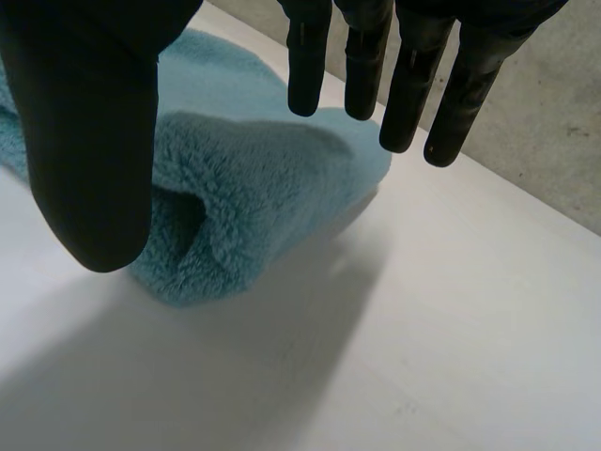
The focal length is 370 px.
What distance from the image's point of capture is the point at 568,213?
575 mm

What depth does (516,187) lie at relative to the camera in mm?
576

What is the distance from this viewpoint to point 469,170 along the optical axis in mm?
544

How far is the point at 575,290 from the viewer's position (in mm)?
411

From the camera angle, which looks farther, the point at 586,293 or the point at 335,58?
the point at 335,58

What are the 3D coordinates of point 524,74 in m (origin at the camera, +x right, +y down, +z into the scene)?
(0.333, -0.216, 0.536)

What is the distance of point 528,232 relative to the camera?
47.3 cm

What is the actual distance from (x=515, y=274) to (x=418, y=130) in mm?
298

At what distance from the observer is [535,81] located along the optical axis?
0.533 m

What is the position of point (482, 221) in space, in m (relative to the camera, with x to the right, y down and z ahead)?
(0.223, -0.001, 0.443)

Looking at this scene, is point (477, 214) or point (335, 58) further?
point (335, 58)

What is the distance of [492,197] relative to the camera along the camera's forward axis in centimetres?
50.7

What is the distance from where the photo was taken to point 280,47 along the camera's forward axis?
648mm

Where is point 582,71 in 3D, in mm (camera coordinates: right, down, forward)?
(396, -209, 508)

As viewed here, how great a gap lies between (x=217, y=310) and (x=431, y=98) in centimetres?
52.2

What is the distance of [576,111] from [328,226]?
1.501 ft

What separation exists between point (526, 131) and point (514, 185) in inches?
3.30

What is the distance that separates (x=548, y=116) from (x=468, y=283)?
35.9 cm

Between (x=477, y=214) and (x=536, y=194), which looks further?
(x=536, y=194)

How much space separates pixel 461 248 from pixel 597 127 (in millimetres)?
337

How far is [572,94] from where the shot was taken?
1.710 ft
